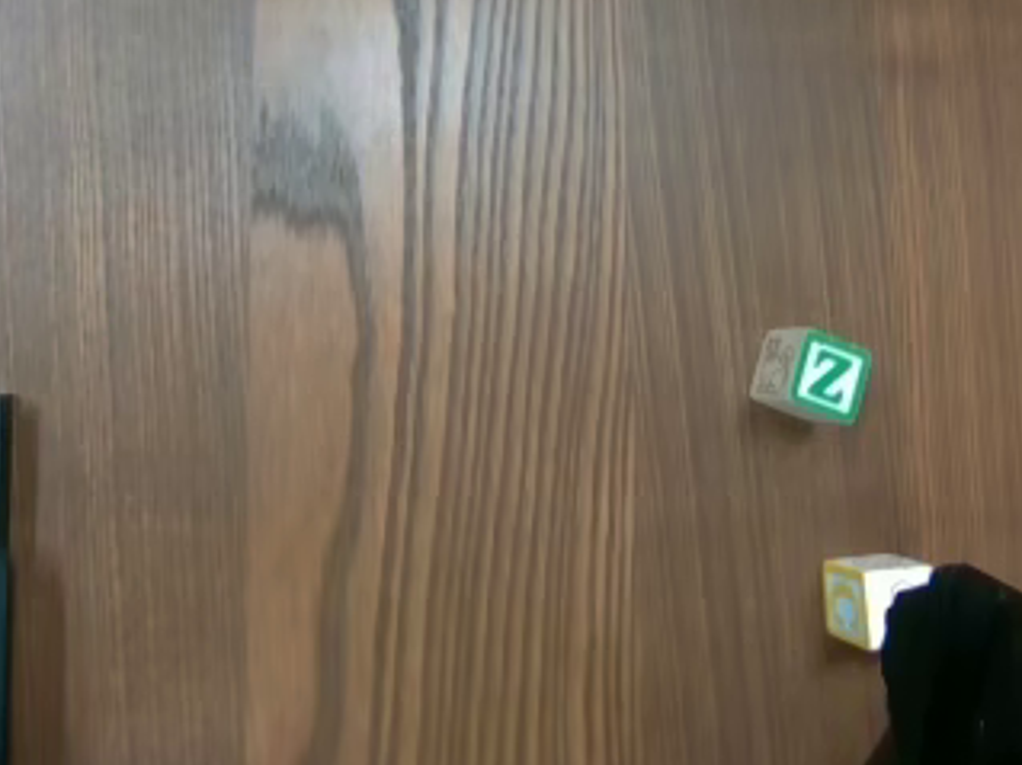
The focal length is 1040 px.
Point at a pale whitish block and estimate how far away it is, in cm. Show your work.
Position in the image: (860, 577)
Edges: (877, 555), (877, 648)
Apparent size = 648 - 555 = 93 px
Physical size ~ 3.5 cm
Depth = focal length * physical size / apparent size = 1040 * 3.5 / 93 = 39.1 cm
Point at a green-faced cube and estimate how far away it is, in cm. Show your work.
Position in the image: (812, 376)
Edges: (759, 358), (863, 390)
Apparent size = sqrt((863 - 759)**2 + (390 - 358)**2) = 109 px
Physical size ~ 4.0 cm
Depth = focal length * physical size / apparent size = 1040 * 4.0 / 109 = 38.2 cm
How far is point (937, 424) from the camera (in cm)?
43.9
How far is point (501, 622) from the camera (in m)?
0.397
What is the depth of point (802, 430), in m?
0.428
